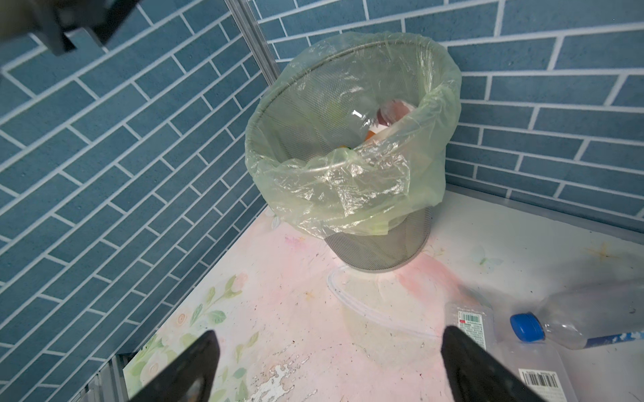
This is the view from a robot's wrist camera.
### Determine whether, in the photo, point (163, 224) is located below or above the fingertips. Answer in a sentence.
In the photo, point (163, 224) is above the fingertips.

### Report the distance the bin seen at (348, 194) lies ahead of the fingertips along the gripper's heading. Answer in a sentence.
Along the tool axis, the bin seen at (348, 194) sits beyond the tool tip by 12.1 cm.

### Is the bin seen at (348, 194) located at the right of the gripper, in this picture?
yes

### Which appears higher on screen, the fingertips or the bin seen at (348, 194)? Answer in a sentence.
In the image, the bin seen at (348, 194) appears higher than the fingertips.

